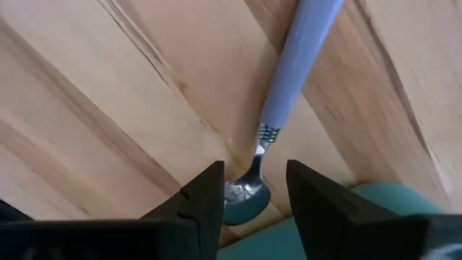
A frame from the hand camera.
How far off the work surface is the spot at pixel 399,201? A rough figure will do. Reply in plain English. Its height is 0.02 m.
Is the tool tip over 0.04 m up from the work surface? nope
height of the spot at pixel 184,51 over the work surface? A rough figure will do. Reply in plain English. It's 0.00 m up.
